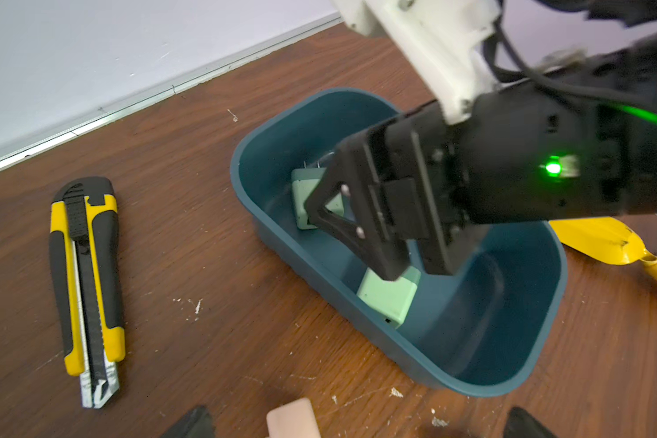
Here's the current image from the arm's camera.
The true length of the yellow-black utility knife, not its pixel size, is 15.9 cm.
The yellow-black utility knife lies at roughly 21.4 cm from the camera.
